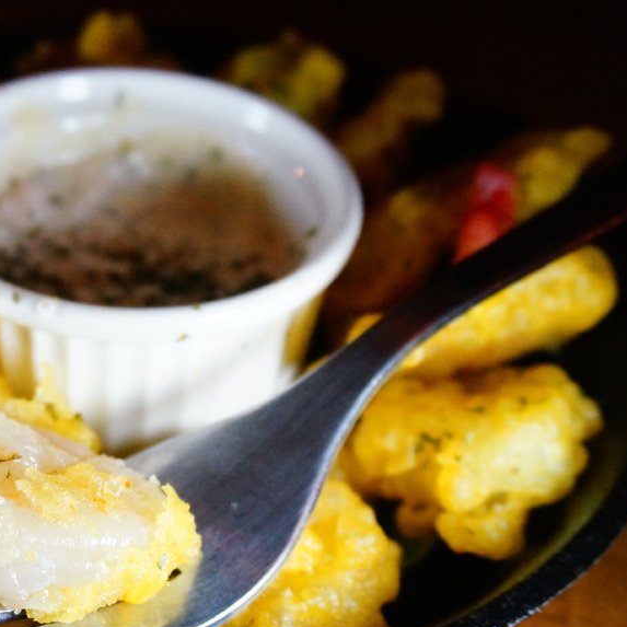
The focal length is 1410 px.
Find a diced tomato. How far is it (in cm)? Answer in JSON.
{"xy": [487, 210], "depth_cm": 23.3}
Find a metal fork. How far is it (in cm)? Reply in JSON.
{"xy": [268, 463], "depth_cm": 19.9}
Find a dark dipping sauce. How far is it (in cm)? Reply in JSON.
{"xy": [131, 229], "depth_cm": 24.7}
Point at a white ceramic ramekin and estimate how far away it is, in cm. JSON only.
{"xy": [113, 340], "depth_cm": 21.0}
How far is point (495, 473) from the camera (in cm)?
20.7
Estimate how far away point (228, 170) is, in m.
0.252
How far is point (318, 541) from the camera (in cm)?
20.0
